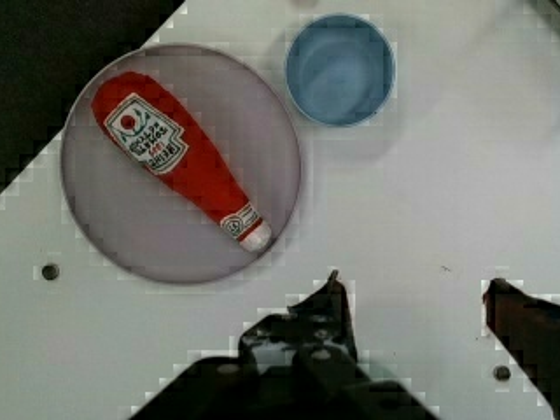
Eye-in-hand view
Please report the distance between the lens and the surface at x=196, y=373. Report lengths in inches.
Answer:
4.1 in
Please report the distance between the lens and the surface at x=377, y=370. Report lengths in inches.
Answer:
23.7 in
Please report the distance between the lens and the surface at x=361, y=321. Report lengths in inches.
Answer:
23.7 in
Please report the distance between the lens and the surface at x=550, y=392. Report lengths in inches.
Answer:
5.5 in
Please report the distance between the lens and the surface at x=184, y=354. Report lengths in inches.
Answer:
24.0 in
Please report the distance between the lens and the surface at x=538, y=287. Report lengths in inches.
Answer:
23.4 in
